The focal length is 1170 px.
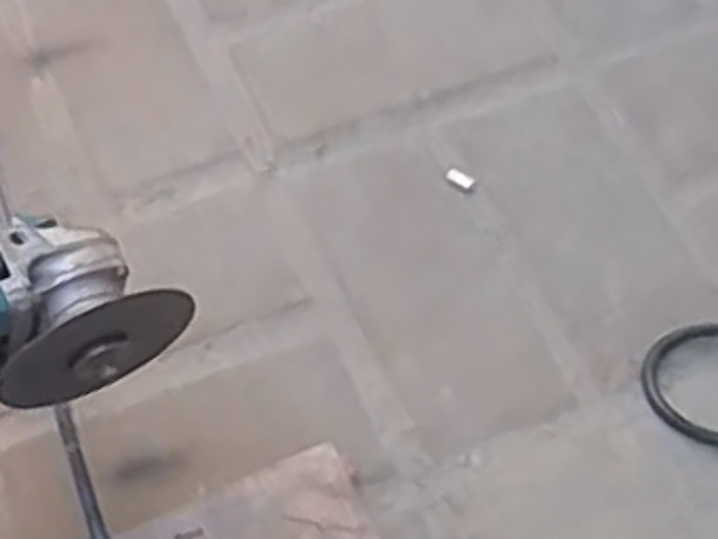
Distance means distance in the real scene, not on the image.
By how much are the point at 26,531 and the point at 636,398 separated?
32.5 cm

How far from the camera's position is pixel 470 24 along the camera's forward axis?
29.76 inches

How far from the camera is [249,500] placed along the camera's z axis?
554mm

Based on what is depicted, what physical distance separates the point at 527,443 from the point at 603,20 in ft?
0.962

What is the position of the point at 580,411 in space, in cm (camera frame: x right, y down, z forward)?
(11.4, 7.5, 63.5)

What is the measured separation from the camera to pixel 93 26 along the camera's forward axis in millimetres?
729

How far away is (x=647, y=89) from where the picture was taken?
0.742 metres

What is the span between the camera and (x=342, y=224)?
673 millimetres

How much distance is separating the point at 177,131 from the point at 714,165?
0.316 meters

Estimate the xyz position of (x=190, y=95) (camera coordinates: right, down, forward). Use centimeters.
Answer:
(-10.4, -10.6, 71.0)

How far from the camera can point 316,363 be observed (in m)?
0.633

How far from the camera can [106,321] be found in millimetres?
475

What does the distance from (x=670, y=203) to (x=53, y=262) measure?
0.376 meters

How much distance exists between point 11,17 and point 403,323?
1.041 ft

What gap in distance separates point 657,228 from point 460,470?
0.623ft

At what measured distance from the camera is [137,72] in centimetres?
71.6

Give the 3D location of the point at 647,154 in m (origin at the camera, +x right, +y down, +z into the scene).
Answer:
(0.167, -0.067, 0.717)

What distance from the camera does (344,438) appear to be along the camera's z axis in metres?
0.614
